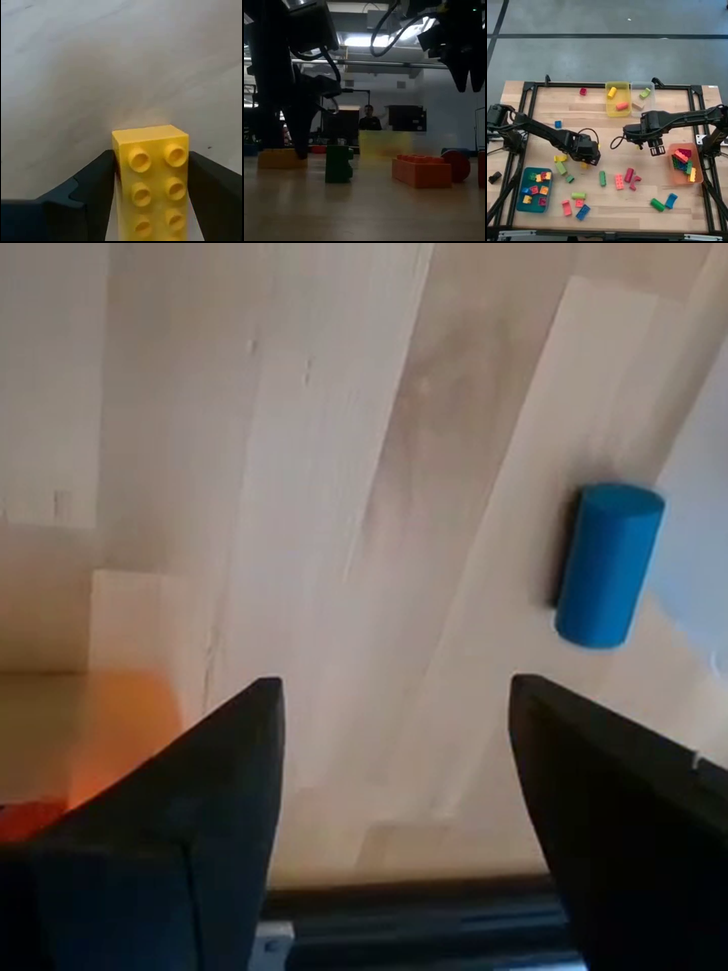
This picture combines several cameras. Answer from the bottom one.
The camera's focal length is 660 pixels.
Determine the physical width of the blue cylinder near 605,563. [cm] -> I'd say 3.2 centimeters.
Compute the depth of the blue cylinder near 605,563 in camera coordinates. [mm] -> Its depth is about 245 millimeters.
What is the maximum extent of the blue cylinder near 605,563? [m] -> 0.066 meters or so.
